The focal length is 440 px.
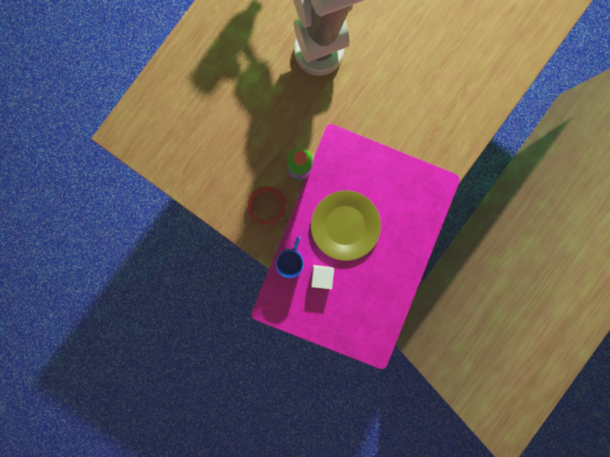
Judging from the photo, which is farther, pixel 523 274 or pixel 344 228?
pixel 523 274

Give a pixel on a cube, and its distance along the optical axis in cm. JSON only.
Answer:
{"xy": [322, 276], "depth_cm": 111.0}

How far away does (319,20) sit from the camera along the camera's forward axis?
88.6 cm

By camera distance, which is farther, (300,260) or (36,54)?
(36,54)

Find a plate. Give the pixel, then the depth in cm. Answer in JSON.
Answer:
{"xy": [345, 225], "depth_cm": 115.9}

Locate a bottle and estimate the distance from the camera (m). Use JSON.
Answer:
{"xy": [300, 164], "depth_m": 0.980}

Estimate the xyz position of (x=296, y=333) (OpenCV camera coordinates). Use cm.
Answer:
(-2.1, 27.8, 115.8)

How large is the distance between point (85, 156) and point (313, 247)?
135.6 cm

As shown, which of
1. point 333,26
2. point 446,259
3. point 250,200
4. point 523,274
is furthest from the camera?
point 446,259

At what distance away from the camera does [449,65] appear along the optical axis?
1176 millimetres

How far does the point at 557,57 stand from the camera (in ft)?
6.689

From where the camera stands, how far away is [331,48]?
1047 millimetres

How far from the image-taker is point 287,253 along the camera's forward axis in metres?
1.155

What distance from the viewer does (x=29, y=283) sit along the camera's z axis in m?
1.973

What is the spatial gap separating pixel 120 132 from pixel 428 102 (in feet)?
2.689

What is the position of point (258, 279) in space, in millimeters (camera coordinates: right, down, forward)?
(-209, 234, 1998)

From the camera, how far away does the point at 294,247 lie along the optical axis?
3.541ft

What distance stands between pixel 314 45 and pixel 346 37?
7.9cm

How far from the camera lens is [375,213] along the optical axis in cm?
114.9

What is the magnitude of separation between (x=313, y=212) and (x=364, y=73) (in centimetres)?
39.5
